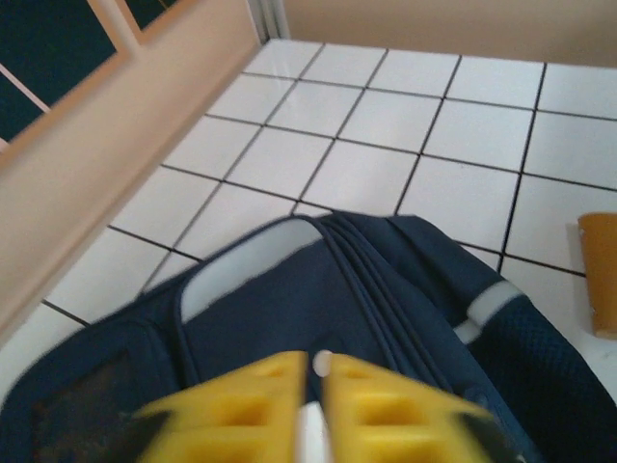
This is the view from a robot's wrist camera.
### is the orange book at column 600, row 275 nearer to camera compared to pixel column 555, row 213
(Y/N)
Y

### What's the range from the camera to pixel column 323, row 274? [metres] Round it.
Its depth is about 0.27 metres.

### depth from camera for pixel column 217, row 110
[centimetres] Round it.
About 52 centimetres.

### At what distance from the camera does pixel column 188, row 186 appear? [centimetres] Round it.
Depth: 45 centimetres.

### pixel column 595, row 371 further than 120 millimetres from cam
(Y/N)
Y

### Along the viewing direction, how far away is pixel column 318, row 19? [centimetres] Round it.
The camera is 61 centimetres from pixel column 318, row 19.

